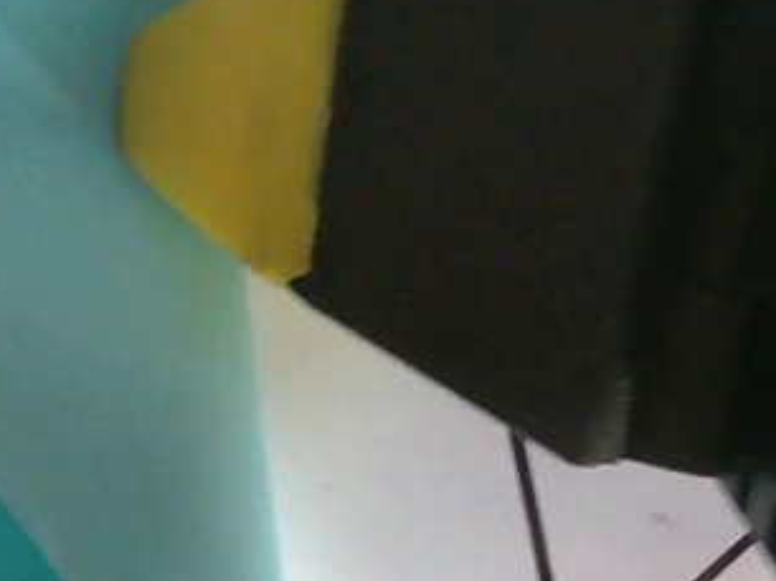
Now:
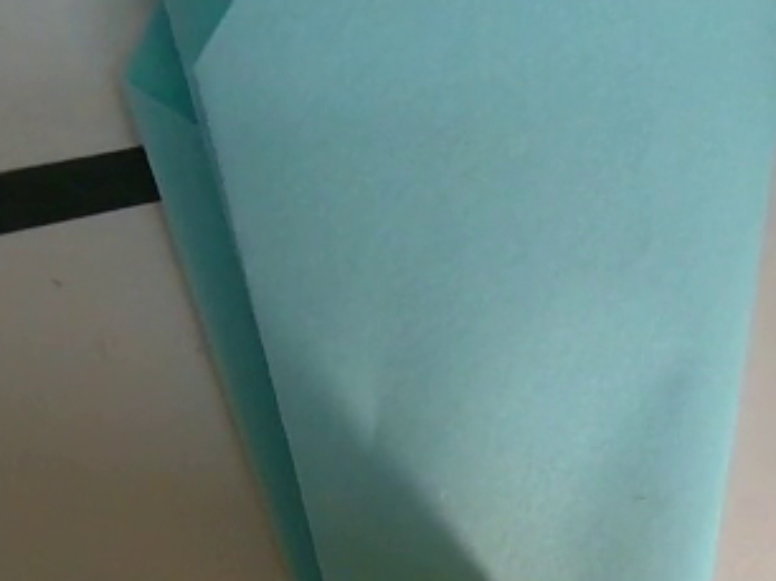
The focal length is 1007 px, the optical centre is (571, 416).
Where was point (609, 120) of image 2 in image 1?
out of view
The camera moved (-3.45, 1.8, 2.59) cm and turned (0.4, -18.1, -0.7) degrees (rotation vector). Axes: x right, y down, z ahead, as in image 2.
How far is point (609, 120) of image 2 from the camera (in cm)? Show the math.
In image 1: out of view, so can't triangulate
Depth by eye ≈ 9.3 cm
